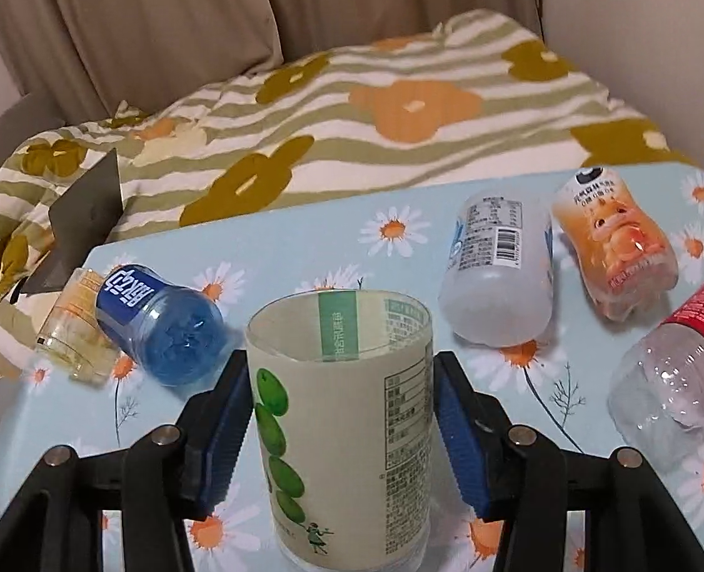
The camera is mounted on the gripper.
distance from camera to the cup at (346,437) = 92 millimeters.
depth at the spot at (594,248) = 184 millimeters.
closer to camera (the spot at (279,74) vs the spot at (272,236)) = The spot at (272,236).
